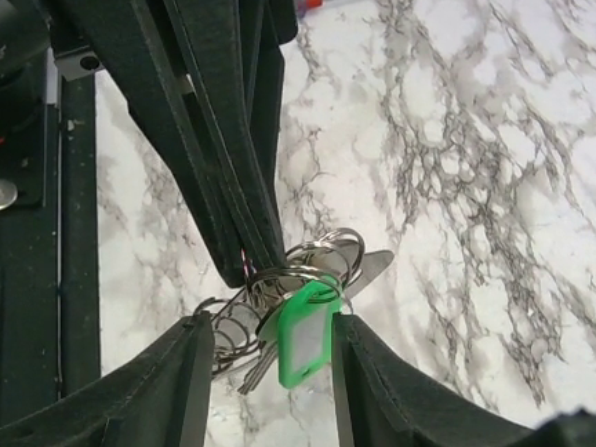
<question>does the green tag exceed 380mm in distance from the camera
(Y/N)</question>
<answer>N.</answer>
